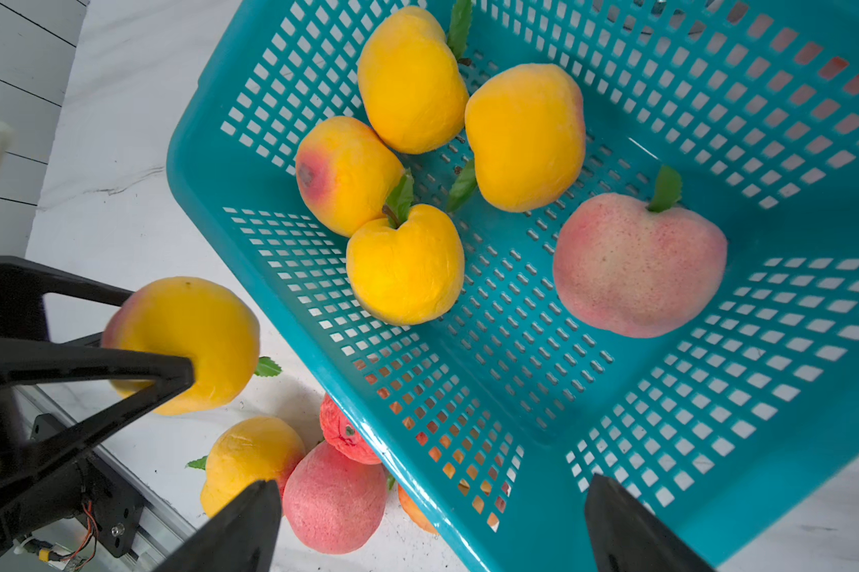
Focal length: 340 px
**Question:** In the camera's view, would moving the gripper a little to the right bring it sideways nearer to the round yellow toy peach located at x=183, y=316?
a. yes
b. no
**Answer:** b

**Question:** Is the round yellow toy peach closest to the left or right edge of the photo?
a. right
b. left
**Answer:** b

